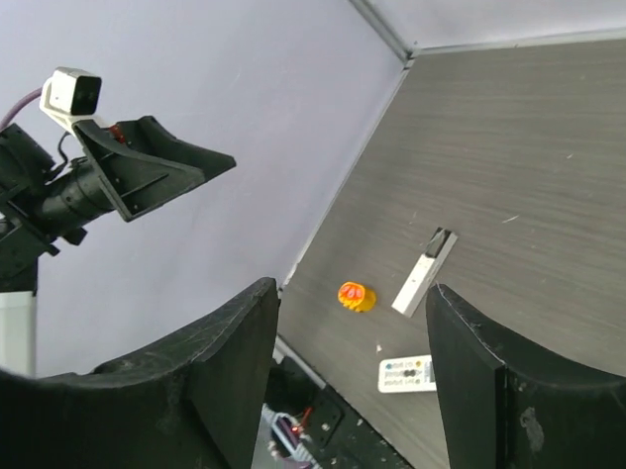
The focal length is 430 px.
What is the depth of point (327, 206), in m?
1.00
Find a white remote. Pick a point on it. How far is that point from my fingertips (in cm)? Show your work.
Where the fingertips would meet: at (352, 281), depth ~ 14.9 cm
White remote: at (406, 374), depth ~ 62.5 cm
Ahead = object depth - fingertip depth = 62.5 - 14.9 = 47.6 cm
Right of the fingertips ~ 7.0 cm
Down from the fingertips ~ 19.0 cm
Straight-line distance = sqrt(ahead**2 + right**2 + down**2) = sqrt(47.6**2 + 7.0**2 + 19.0**2) = 51.7 cm
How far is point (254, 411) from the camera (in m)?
0.11
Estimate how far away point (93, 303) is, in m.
0.81
